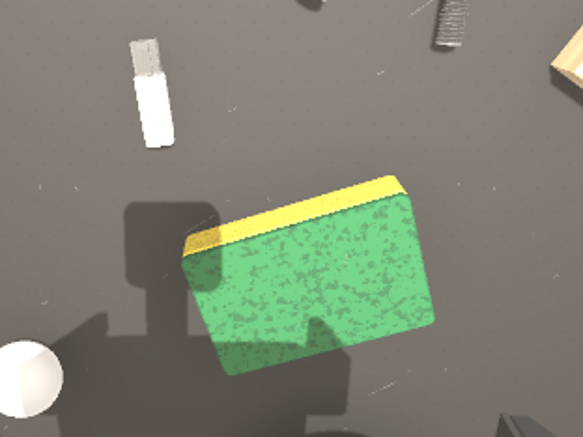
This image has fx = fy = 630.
The separation between the fingertips and the ball measures 0.262 m.
The separation between the fingertips and the plug measures 0.223 m.
The separation between the fingertips and the sponge located at (311, 277) measures 0.214 m.
The separation between the fingertips and the spot at (354, 352) measures 0.277 m.
